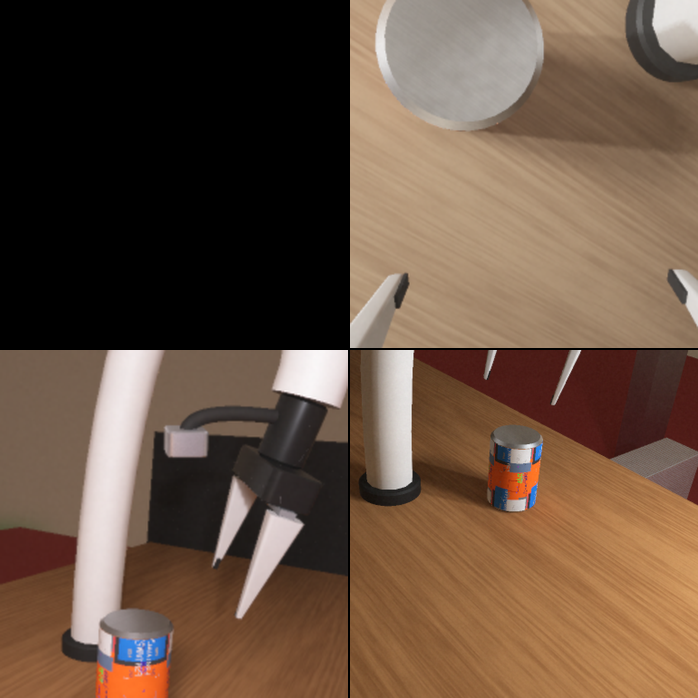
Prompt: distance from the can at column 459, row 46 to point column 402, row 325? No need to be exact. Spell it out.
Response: twenty-two centimetres

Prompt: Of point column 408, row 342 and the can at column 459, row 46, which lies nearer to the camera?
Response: the can at column 459, row 46

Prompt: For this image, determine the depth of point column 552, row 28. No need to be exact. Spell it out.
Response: twenty-eight centimetres

